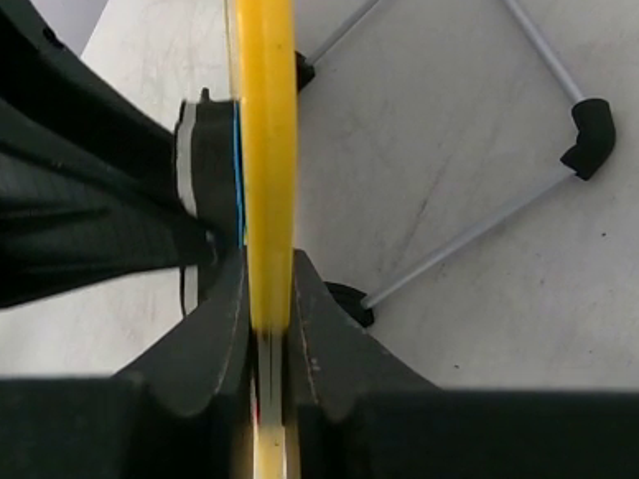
3D dist pixel (x=508, y=422) to pixel (x=461, y=308): 19.6 cm
3D dist pixel (x=443, y=290) to pixel (x=573, y=148): 6.5 cm
3D dist pixel (x=261, y=297) to pixel (x=280, y=22): 4.2 cm
depth at pixel (x=261, y=297): 9.9 cm
more distant: pixel (x=381, y=125) or pixel (x=573, y=148): Pixel (x=381, y=125)
pixel (x=461, y=308) camera range: 22.6 cm
depth of pixel (x=443, y=290): 23.4 cm
